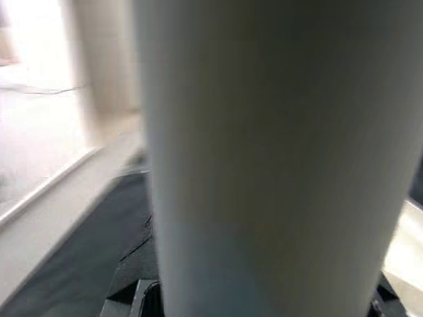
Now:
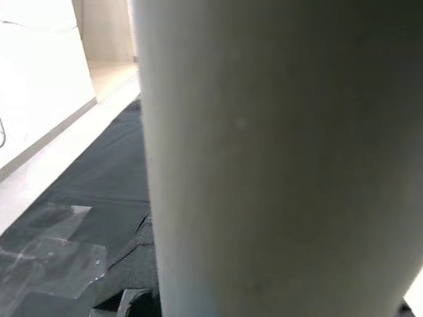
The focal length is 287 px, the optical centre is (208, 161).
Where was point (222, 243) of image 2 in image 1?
out of view
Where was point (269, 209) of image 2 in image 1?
out of view
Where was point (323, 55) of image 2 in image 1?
out of view
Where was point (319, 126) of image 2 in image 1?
out of view
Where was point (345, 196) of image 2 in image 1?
out of view
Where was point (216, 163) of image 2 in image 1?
out of view
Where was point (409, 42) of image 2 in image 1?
out of view
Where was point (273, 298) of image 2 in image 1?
out of view
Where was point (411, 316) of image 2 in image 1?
on the gripper
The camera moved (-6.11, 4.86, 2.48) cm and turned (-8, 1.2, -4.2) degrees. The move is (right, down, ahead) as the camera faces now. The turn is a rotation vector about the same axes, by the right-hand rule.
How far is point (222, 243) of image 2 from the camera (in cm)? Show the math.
Match in image 1: out of view, so can't triangulate
Depth: about 5.2 cm
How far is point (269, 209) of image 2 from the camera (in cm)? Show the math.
Match in image 1: out of view, so can't triangulate
Depth: about 4.6 cm
